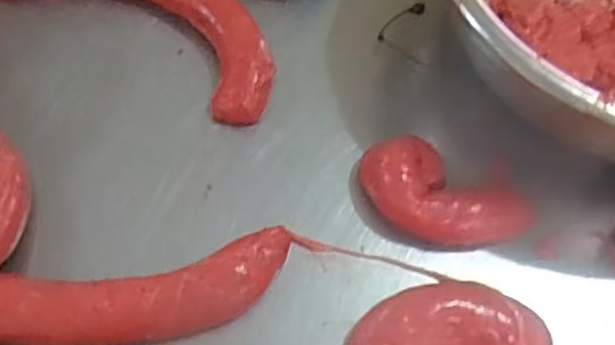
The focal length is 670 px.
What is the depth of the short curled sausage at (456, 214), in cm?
48.9
